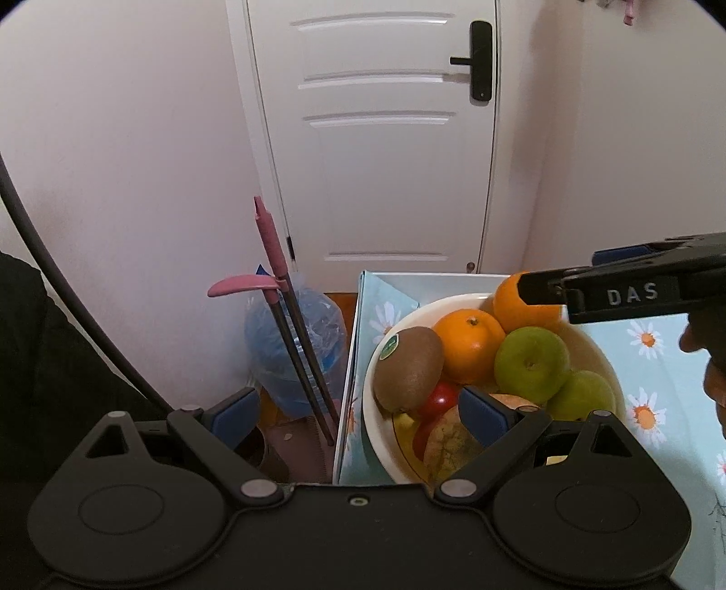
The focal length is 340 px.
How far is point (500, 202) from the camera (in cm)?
111.1
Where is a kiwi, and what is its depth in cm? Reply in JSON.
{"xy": [409, 365], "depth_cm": 20.6}
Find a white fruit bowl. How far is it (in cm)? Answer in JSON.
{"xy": [404, 468], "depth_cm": 18.9}
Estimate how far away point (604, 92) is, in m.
0.516
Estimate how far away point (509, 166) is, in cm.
101.0
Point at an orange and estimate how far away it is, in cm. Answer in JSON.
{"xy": [470, 335], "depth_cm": 23.0}
